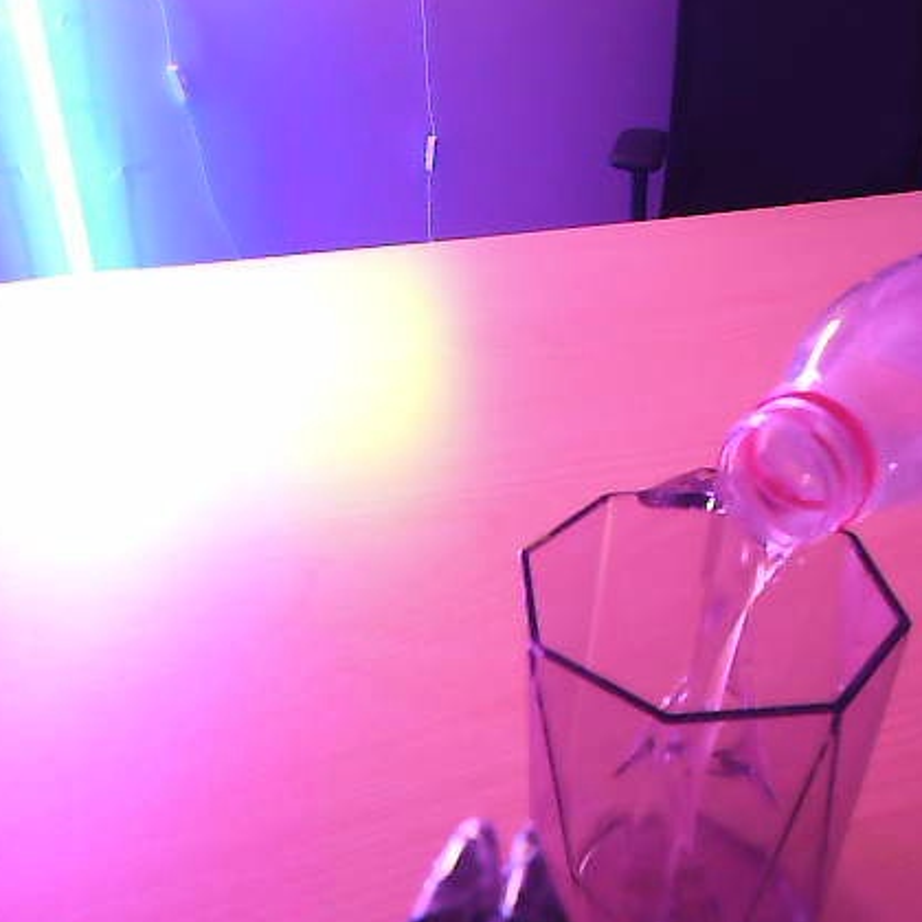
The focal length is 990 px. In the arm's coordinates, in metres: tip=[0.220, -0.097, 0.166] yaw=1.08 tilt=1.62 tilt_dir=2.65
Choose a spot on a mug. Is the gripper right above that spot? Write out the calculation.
Mug: pixel (714, 797)
Going straight down, the gripper lands: below the picture
Offset right in the picture ≈ 0.030 m
Offset up in the picture ≈ 0.074 m
Picture right, in the arm's axes = (cos(yaw), sin(yaw)) = (cos(1.08), sin(1.08)) = (0.471, 0.882)
Picture up, in the arm's axes = (-sin(yaw), cos(yaw)) = (-0.882, 0.471)
Move = offset right * picture right + offset up * picture up = 0.030 * (0.471, 0.882) + 0.074 * (-0.882, 0.471) = (-0.051, 0.061) m
Goal = tip + move = (0.220, -0.097) + (-0.051, 0.061) = (0.169, -0.036) m
Length of the move = sqrt((-0.051)^2 + 0.061^2) = 0.080 m
Lined up (within 0.02 m)? 0.080 >= 0.02, so no
